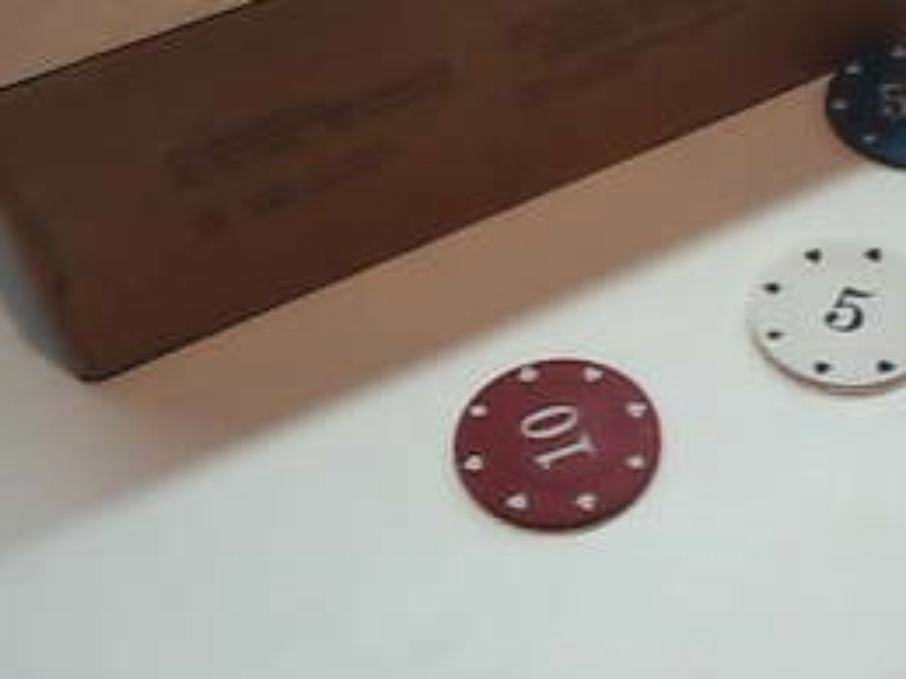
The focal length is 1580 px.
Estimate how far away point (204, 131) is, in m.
0.28
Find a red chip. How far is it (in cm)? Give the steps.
Location: (557, 446)
Endpoints: (456, 446), (659, 446)
Apparent size = 659 - 456 = 203 px
True size ≈ 3.7 cm
Depth = focal length · true size / apparent size = 1580 · 3.7 / 203 = 28.8 cm
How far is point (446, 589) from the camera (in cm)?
27.3
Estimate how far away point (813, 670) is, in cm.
26.3
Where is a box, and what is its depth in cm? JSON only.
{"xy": [253, 40], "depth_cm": 27.1}
